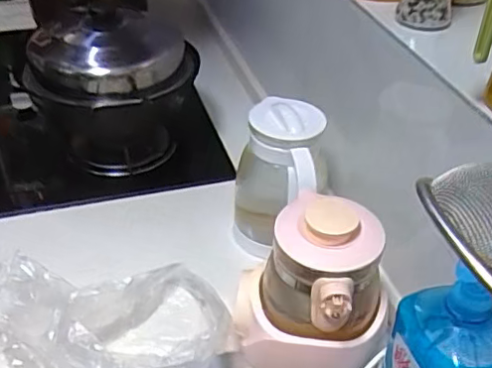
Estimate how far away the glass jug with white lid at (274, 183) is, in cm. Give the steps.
Edge pixels: (274, 96), (263, 256)
True size ≈ 22.6 cm
Size in the image = √((274 - 263)² + (256 - 96)²) = 160 px
Focal length ≈ 570 px
Distance = focal length × true size / size in the image = 570 × 22.6 / 160 = 80.5 cm
